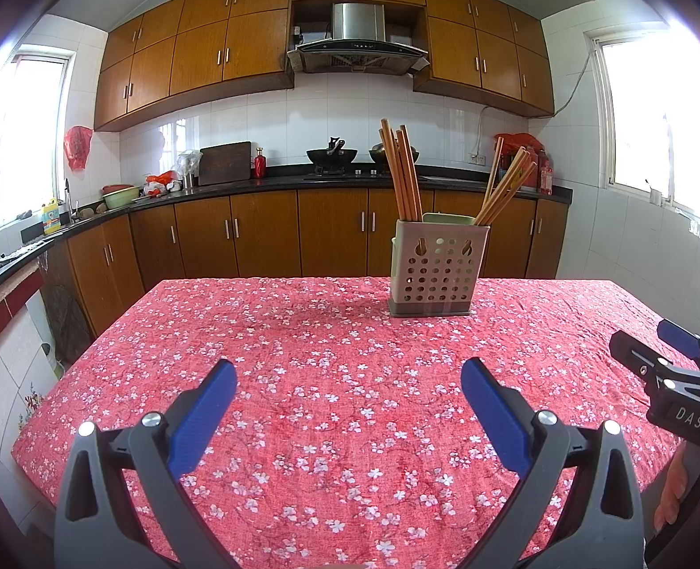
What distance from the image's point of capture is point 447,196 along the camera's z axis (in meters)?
1.449

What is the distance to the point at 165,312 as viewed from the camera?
15.39 inches

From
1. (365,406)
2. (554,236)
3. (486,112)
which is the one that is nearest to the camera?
(365,406)

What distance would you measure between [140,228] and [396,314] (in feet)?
5.727

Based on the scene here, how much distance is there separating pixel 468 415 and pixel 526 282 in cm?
42.8

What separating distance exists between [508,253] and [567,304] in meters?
1.378

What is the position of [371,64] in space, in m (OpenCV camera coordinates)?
(0.143, -1.494, 1.402)

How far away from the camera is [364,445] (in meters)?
0.203

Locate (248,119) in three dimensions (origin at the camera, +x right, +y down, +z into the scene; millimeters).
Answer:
(-748, -1221, 1648)

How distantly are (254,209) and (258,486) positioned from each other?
142.7 cm

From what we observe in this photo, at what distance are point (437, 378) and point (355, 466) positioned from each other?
0.453 ft

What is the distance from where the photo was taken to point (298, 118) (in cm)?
168.6

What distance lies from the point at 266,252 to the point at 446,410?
1418 millimetres

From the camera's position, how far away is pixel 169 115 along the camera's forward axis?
1.526m

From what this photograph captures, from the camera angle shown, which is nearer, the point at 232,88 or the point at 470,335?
the point at 470,335

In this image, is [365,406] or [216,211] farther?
[216,211]

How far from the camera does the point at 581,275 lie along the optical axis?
1438 millimetres

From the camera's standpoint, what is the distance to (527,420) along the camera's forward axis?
0.064m

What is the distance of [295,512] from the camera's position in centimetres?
14.2

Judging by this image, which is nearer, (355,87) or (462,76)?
(462,76)

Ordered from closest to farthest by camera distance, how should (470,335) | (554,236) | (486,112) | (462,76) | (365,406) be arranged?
1. (365,406)
2. (470,335)
3. (462,76)
4. (554,236)
5. (486,112)

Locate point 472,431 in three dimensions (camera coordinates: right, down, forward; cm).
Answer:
(11.4, 13.6, 20.7)

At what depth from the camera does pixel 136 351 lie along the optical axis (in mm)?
289
